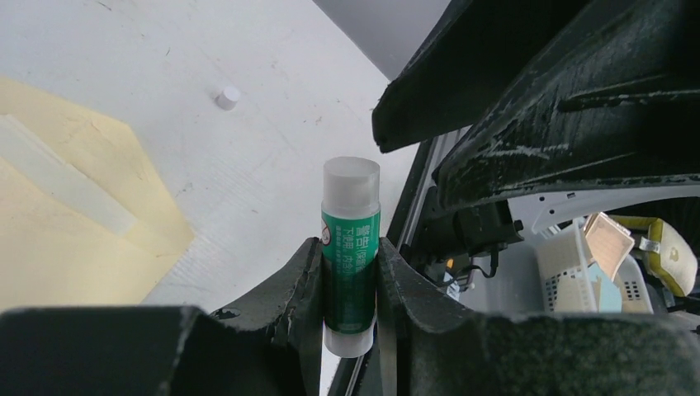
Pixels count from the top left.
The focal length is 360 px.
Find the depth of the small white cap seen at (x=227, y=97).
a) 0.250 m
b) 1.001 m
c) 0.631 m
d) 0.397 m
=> d
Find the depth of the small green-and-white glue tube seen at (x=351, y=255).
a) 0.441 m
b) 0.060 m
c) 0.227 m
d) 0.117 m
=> d
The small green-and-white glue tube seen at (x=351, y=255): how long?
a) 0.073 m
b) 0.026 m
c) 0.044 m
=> a
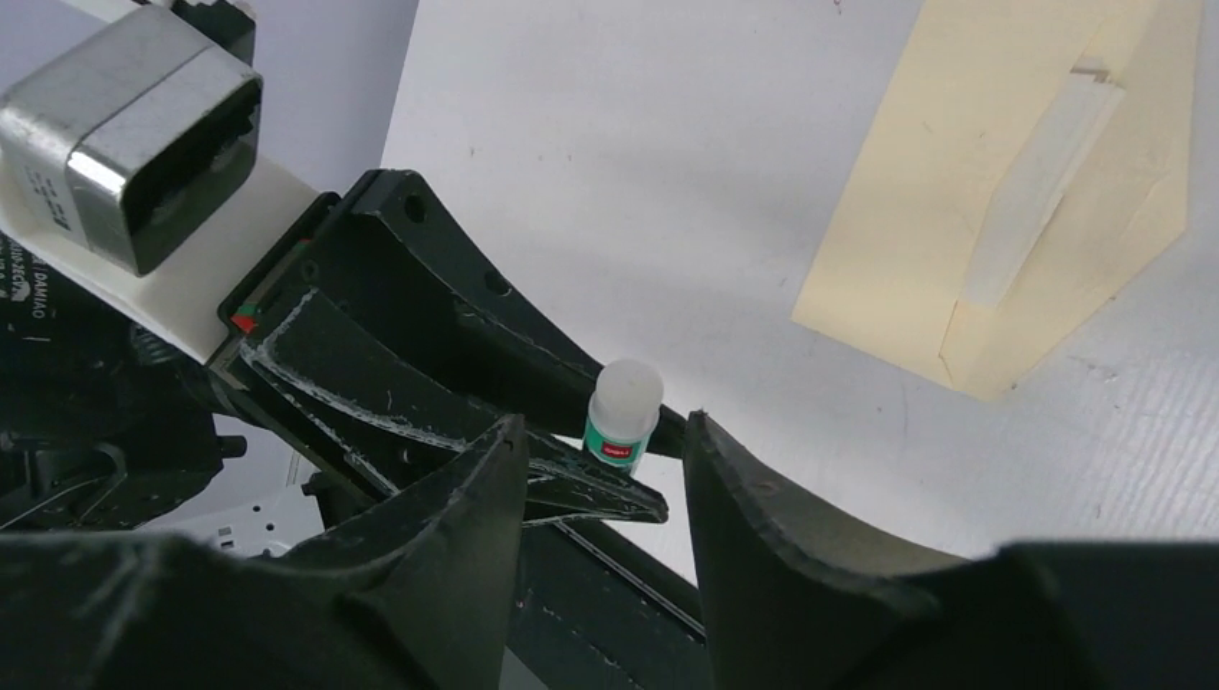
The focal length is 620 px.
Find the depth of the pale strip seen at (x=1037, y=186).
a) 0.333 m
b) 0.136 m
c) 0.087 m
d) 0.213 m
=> a
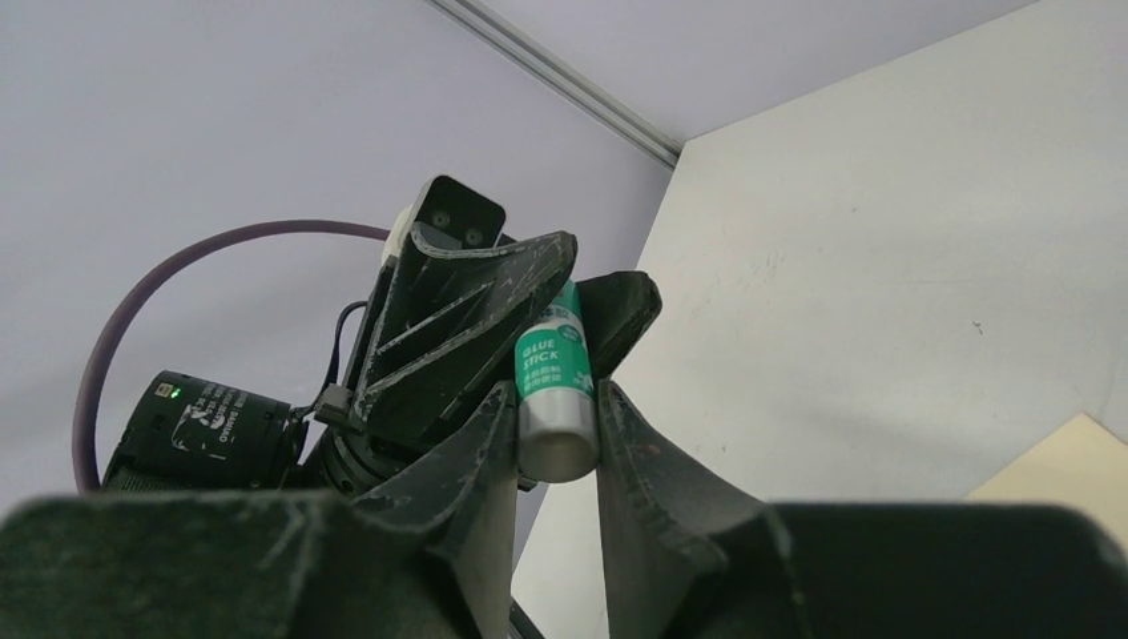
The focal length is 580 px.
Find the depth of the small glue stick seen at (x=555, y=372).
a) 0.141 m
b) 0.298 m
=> a
